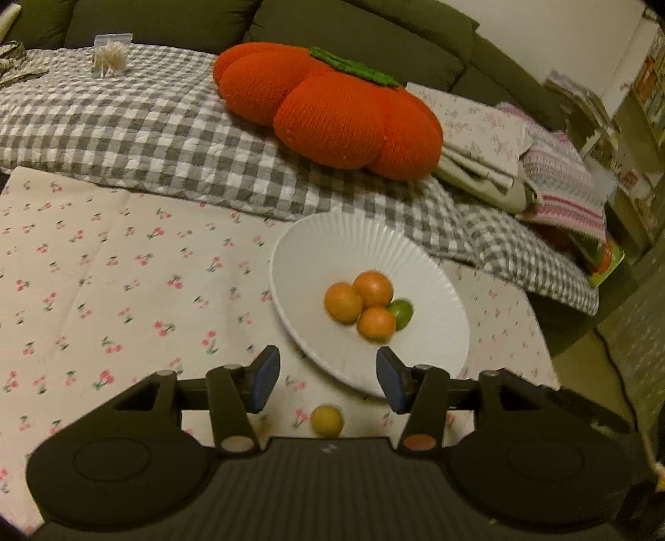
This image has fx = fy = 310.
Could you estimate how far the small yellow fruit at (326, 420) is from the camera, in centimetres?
20.8 cm
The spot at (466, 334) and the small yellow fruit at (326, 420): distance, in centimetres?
17.7 cm
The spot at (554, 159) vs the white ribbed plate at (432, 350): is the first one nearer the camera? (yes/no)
no
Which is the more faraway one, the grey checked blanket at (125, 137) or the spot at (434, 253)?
the spot at (434, 253)
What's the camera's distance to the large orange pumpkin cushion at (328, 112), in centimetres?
30.2 cm
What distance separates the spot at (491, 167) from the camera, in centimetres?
52.8 cm
